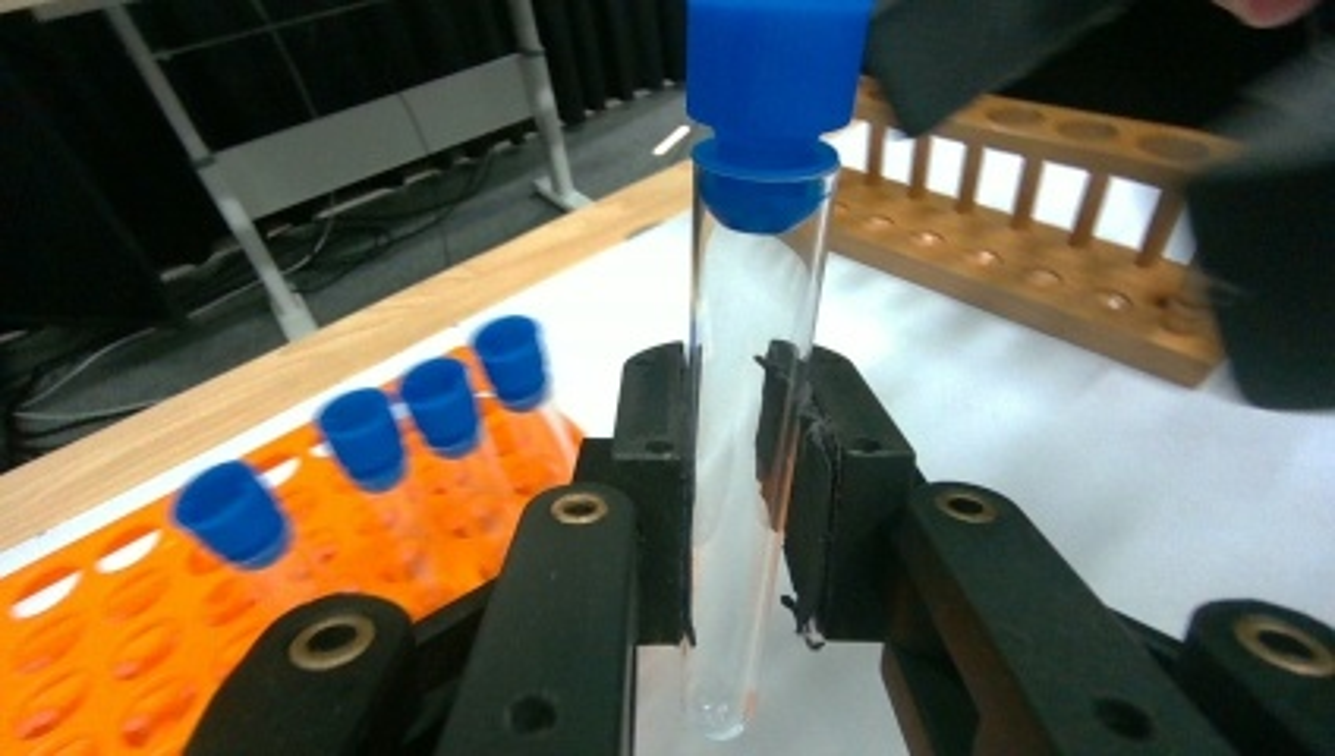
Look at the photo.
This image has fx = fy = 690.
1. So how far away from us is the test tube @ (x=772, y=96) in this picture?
About 5.8cm.
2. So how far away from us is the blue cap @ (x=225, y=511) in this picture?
About 13.3cm.
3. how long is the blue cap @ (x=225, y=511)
About 2.2cm.
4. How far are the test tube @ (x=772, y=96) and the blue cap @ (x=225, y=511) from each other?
About 13.2cm.
